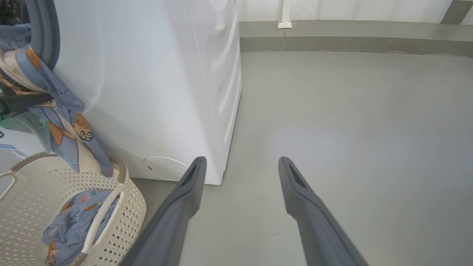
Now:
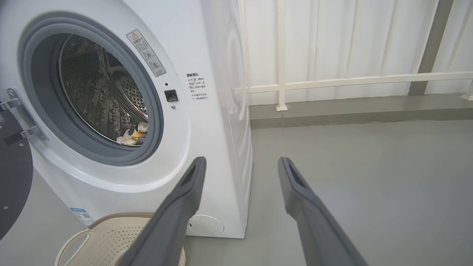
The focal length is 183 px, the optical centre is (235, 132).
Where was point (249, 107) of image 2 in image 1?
[242, 24]
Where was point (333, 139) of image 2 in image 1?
[343, 69]
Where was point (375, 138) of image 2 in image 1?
[396, 72]
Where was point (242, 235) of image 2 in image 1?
[219, 182]
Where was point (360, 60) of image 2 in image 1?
out of view
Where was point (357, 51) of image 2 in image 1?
out of view
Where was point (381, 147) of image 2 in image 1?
[401, 83]
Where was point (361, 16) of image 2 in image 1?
out of view
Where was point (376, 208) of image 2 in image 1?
[388, 155]
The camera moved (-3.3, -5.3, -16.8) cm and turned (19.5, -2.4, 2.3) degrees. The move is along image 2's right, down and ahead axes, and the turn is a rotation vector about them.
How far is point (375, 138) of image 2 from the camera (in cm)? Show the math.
In image 1: (396, 72)
Lens distortion: too large to triangulate
Depth by eye ≈ 88.3 cm
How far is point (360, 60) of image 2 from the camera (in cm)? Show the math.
In image 1: out of view, so can't triangulate
Depth by eye ≈ 99.0 cm
